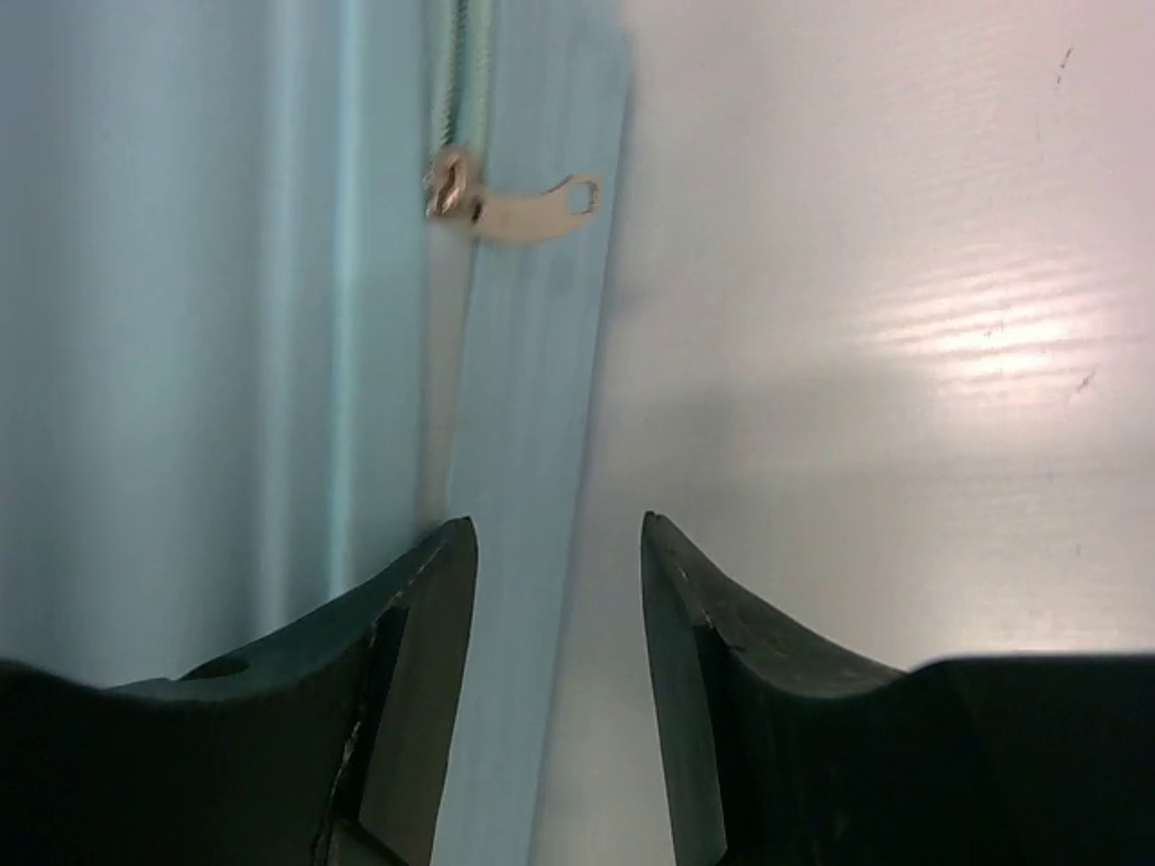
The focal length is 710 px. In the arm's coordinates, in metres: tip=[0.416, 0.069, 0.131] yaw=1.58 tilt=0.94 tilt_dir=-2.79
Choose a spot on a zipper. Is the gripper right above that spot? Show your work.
Zipper: at (446, 181)
Spot straight below the gripper: (697, 486)
Offset right in the picture: about -0.015 m
Offset up in the picture: about 0.071 m
Picture right, in the arm's axes = (cos(yaw), sin(yaw)) = (cos(1.58), sin(1.58)) = (-0.009, 1.000)
Picture up, in the arm's axes = (-sin(yaw), cos(yaw)) = (-1.000, -0.009)
Move = offset right * picture right + offset up * picture up = -0.015 * (-0.009, 1.000) + 0.071 * (-1.000, -0.009) = (-0.071, -0.016) m
Target = tip + move = (0.416, 0.069) + (-0.071, -0.016) = (0.345, 0.053) m
Length of the move = sqrt((-0.071)^2 + (-0.016)^2) = 0.073 m
Lined up (within 0.02 m)? 0.073 >= 0.02, so no
